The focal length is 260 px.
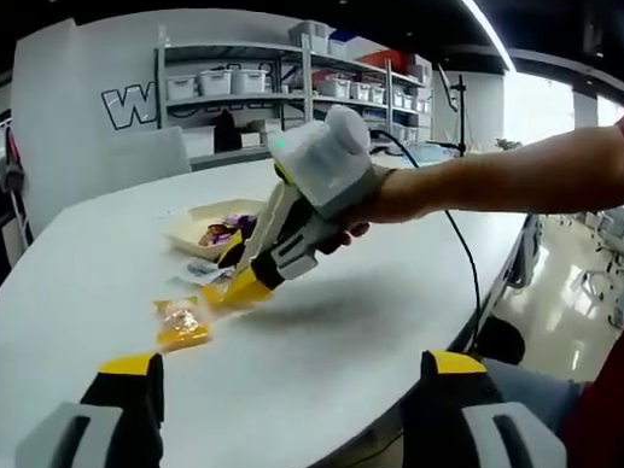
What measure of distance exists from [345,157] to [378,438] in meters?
0.232

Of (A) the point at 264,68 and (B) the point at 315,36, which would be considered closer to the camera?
(B) the point at 315,36

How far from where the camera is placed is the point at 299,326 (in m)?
0.240

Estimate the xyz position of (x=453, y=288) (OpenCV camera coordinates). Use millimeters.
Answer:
(183, 68, 287)

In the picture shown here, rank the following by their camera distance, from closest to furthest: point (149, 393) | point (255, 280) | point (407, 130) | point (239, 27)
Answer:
point (149, 393), point (255, 280), point (239, 27), point (407, 130)

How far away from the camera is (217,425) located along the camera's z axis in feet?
0.449

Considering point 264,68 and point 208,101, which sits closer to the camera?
point 208,101

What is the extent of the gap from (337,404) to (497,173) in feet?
0.856

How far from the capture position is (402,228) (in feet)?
1.499

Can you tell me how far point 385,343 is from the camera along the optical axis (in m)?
0.216

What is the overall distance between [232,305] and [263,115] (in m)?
2.980

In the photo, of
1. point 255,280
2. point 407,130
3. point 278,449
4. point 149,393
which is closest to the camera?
point 149,393

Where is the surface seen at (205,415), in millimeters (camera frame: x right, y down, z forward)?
(-76, 136, 142)

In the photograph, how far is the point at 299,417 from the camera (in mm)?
149

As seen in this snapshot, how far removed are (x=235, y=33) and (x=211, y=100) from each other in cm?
114.9

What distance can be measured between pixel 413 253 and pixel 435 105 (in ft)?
17.516

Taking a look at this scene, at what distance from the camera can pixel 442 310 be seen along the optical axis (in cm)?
25.3

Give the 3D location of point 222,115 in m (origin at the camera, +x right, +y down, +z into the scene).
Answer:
(-0.939, -1.300, 2.432)

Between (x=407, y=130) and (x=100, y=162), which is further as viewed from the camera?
(x=407, y=130)

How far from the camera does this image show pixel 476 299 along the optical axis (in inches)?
10.39

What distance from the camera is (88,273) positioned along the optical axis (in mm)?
304

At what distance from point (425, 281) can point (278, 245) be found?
7.82 inches

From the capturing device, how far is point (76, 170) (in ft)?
5.284
